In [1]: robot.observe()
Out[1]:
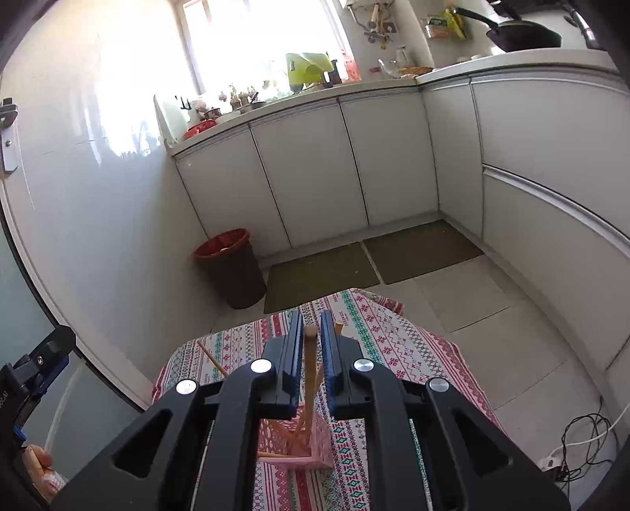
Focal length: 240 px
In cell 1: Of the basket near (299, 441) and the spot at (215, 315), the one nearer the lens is the basket near (299, 441).
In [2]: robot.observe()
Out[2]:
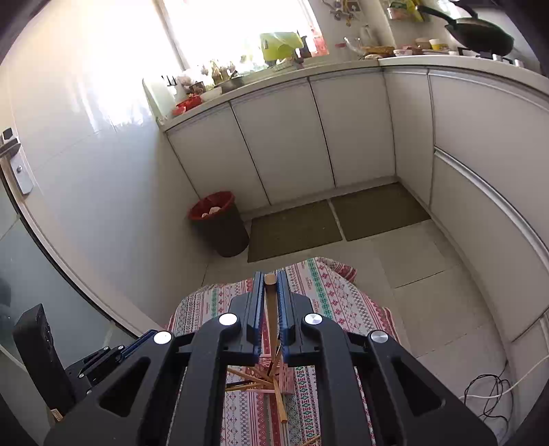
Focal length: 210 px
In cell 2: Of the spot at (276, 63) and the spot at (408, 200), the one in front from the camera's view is the spot at (408, 200).
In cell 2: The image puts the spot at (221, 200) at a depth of 115 cm.
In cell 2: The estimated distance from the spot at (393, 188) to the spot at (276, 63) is 118 cm.
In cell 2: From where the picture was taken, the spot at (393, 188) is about 112 cm away.
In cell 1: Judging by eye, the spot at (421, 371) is 33 cm from the camera.
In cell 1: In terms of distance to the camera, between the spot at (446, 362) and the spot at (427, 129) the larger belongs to the spot at (427, 129).
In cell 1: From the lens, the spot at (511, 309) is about 60 cm away.
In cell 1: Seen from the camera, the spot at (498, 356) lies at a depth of 50 cm.
